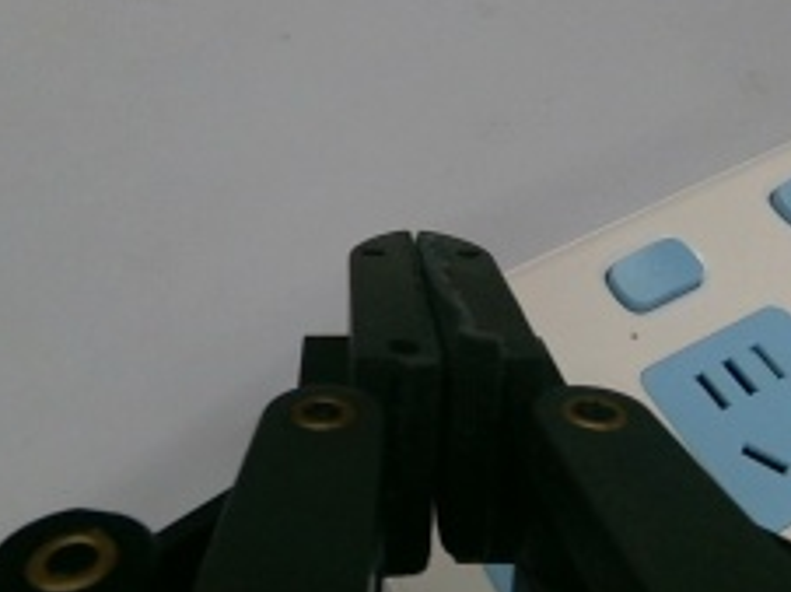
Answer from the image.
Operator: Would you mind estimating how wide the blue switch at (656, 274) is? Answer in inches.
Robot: 0.4 inches.
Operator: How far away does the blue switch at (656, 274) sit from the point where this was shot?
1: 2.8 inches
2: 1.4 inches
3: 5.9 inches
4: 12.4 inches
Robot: 3
